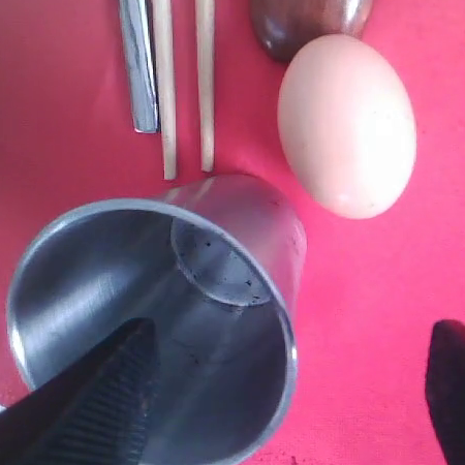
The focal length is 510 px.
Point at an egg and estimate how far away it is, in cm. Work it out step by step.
Pixel: (345, 111)
Edge pixels: (347, 35), (347, 217)
Apparent size = 217 - 35 = 182 px
True size ≈ 5.5 cm
Depth = focal length × true size / apparent size = 510 × 5.5 / 182 = 15.4 cm
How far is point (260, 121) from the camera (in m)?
0.188
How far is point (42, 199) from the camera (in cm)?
21.5
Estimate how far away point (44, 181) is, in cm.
21.2
